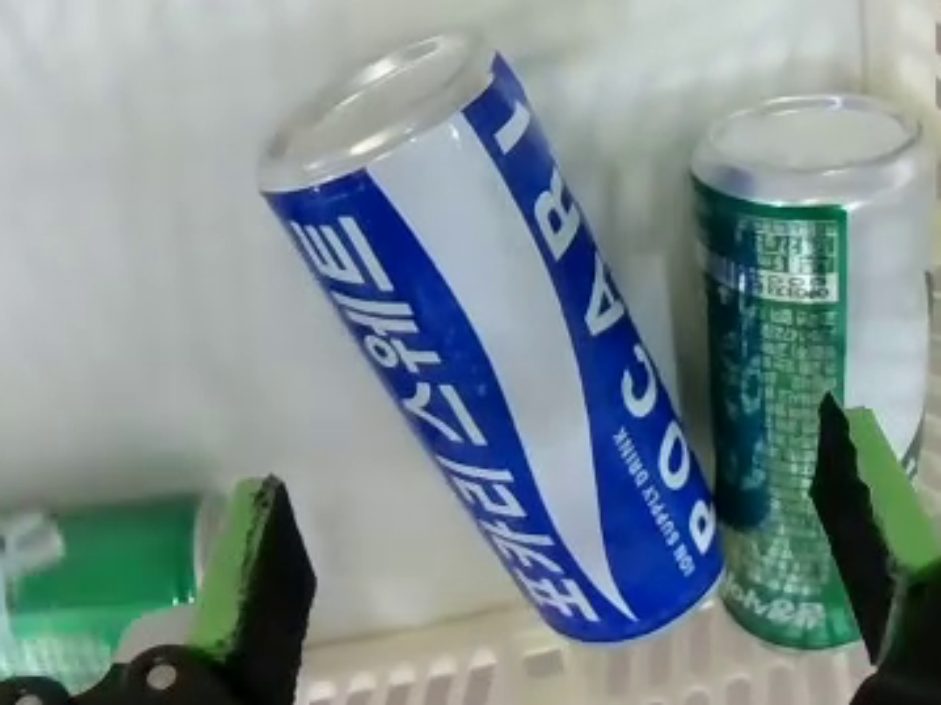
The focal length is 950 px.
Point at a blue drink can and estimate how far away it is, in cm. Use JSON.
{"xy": [480, 331], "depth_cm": 16.4}
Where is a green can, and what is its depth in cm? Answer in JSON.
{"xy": [816, 331], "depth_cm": 18.3}
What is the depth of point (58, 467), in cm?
21.7
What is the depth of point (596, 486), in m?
0.18
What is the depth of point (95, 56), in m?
0.18
